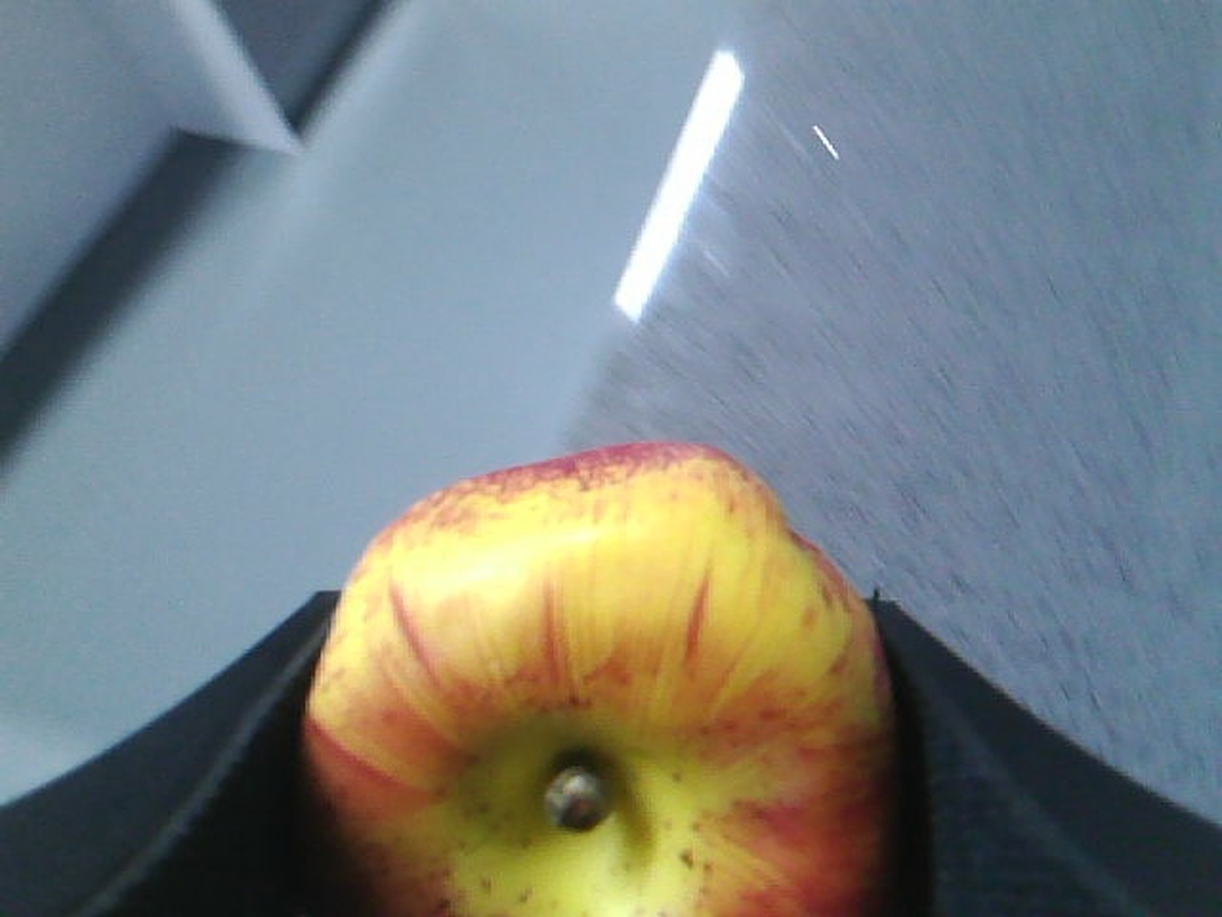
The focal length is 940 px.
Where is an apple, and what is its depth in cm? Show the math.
Position in the image: (600, 696)
Edge pixels: (314, 680), (886, 680)
Span in pixels = 886 - 314 = 572 px
Actual span: about 5.6 cm
Depth = focal length * actual span / span in pixels = 940 * 5.6 / 572 = 9.2 cm
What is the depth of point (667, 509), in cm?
8.9
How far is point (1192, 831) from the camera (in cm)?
6.7
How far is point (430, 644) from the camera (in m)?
0.087
